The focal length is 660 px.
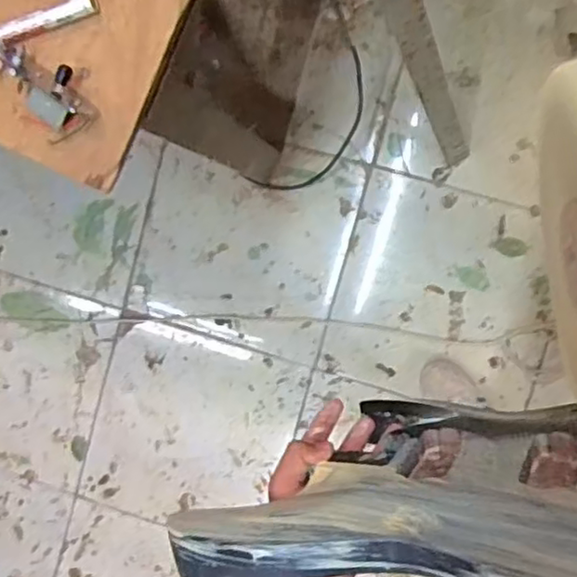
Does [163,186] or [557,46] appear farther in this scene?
[163,186]

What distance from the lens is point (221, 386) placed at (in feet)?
4.357

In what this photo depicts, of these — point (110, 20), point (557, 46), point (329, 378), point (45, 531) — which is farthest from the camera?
point (45, 531)

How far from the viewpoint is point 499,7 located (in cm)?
114.4

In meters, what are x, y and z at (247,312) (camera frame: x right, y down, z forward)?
(-0.077, 0.046, 1.291)

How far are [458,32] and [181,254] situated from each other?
0.652 m

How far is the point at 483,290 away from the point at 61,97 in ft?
2.818

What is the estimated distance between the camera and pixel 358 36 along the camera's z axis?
1.167 metres

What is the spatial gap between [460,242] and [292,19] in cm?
51.6

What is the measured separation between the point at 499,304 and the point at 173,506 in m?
0.753

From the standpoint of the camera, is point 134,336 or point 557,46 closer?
point 557,46

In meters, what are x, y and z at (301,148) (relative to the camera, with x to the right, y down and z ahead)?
(0.026, -0.258, 1.214)

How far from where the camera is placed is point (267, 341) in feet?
4.201

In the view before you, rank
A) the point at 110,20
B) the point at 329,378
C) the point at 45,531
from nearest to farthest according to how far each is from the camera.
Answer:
1. the point at 110,20
2. the point at 329,378
3. the point at 45,531

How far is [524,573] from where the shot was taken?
13.92 inches

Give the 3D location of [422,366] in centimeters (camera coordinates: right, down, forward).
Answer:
(25.0, 14.5, 121.9)

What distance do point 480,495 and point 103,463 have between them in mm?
1093

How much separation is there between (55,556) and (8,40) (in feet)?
3.779

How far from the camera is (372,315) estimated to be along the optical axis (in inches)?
49.01

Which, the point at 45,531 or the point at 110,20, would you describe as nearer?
the point at 110,20

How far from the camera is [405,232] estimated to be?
3.970 ft

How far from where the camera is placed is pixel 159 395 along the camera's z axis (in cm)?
134.6

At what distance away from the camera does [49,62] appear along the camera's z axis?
561 mm
